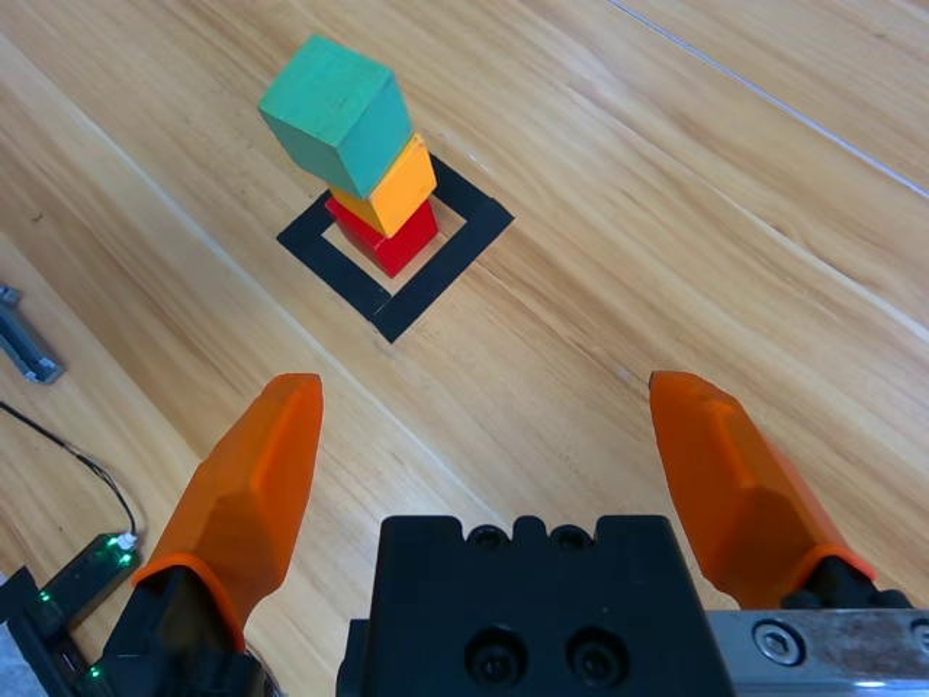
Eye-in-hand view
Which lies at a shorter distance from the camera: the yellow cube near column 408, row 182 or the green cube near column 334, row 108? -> the green cube
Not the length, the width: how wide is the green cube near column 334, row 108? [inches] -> 2.1 in
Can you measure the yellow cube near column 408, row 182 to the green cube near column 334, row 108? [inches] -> 2.3 in
